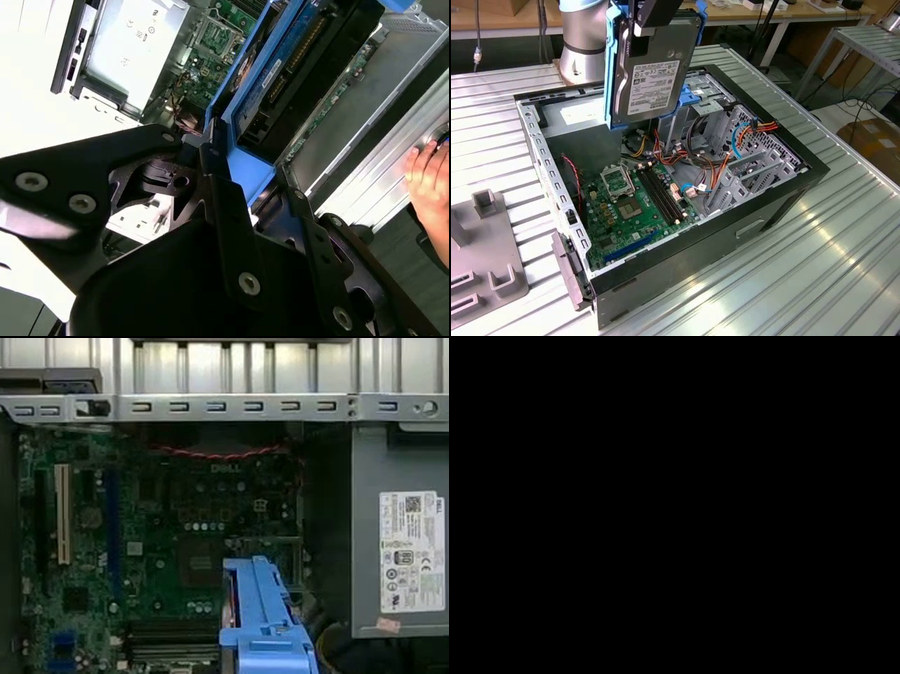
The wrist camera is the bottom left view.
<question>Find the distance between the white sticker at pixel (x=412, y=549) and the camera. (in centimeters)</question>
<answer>34.3 cm.</answer>
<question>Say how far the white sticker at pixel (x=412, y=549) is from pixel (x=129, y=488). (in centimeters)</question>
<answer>24.5 cm.</answer>
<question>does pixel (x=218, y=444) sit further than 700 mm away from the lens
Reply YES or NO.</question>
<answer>NO.</answer>
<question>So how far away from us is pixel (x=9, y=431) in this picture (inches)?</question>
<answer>16.7 in.</answer>
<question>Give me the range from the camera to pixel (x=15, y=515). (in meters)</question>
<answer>0.449 m.</answer>
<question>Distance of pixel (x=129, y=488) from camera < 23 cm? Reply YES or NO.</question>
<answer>NO.</answer>
